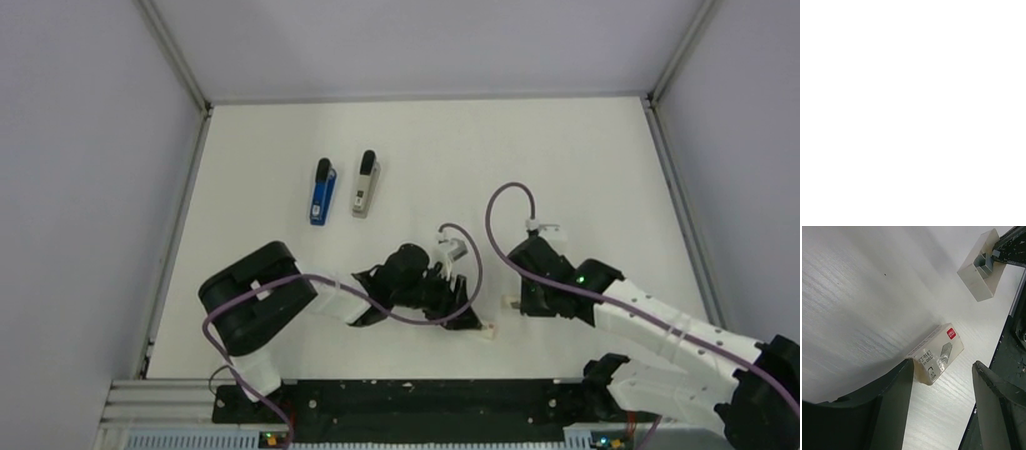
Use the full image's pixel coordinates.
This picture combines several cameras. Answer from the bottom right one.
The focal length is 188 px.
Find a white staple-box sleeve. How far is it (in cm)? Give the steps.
Position in the image: (937, 352)
Edge pixels: (923, 340), (947, 366)
Size in pixels = sqrt((947 - 923)^2 + (366 - 340)^2) = 35 px
Real size: about 3.2 cm
Distance from the camera = focal length * real size / size in pixels = 188 * 3.2 / 35 = 17.2 cm
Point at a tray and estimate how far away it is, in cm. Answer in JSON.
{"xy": [981, 266], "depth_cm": 14.6}
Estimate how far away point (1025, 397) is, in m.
0.077
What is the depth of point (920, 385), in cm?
16.6
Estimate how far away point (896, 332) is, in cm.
14.9
